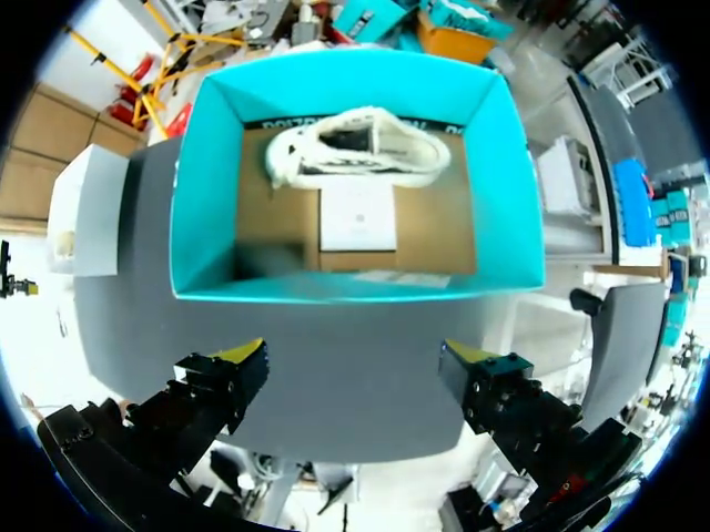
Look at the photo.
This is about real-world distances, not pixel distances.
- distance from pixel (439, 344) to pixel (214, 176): 0.427 m
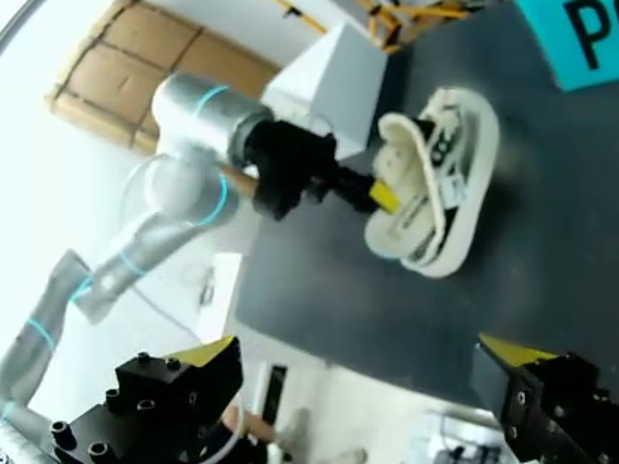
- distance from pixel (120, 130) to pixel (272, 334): 1.264 m
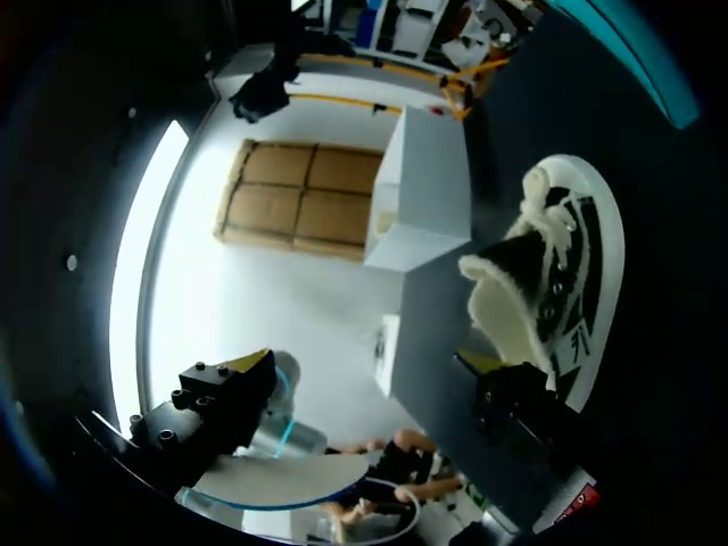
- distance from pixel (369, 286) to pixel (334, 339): 0.420 m
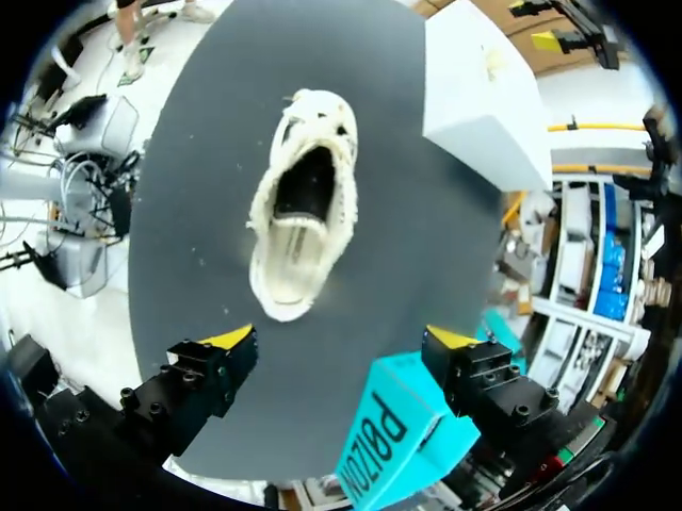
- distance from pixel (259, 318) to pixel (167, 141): 0.258 m
